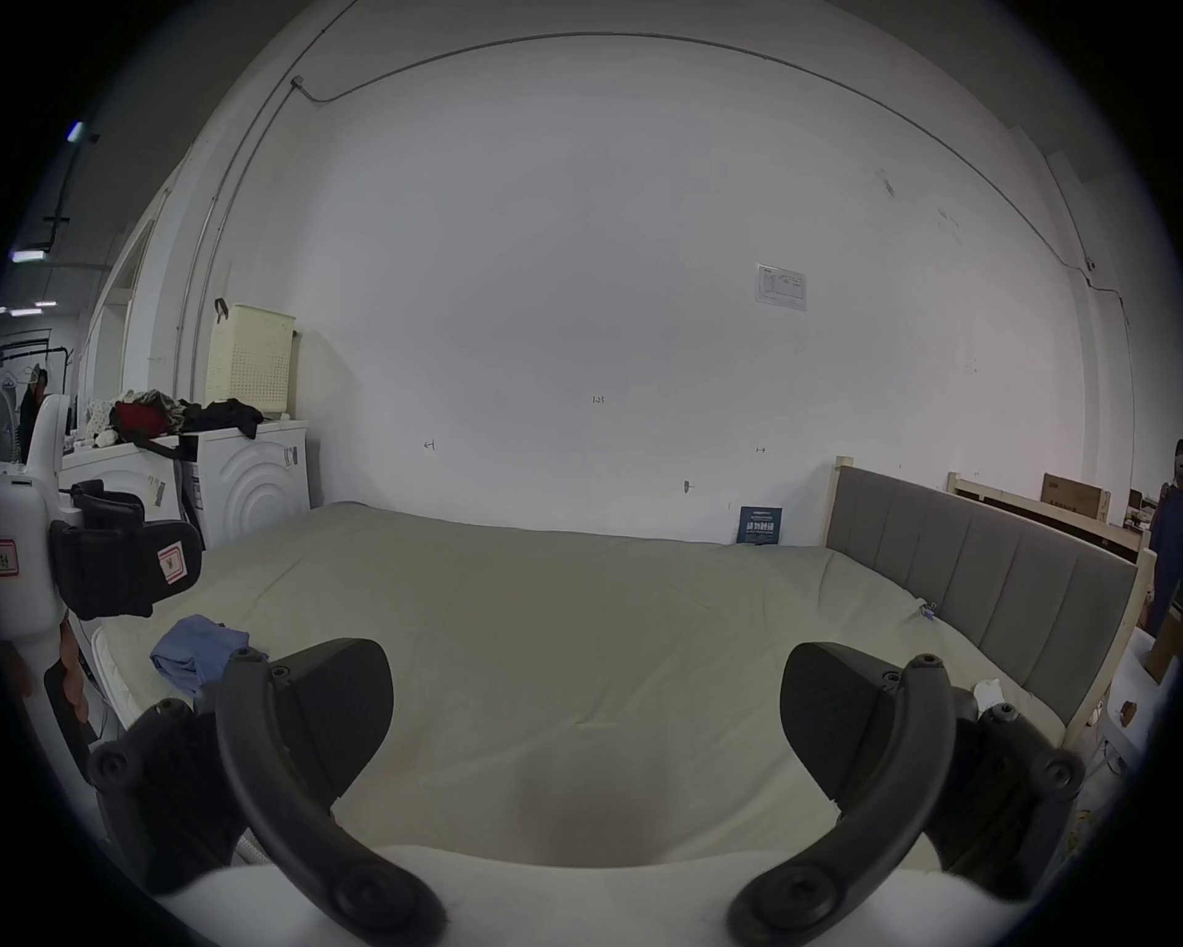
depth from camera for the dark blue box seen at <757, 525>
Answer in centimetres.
121.8 centimetres
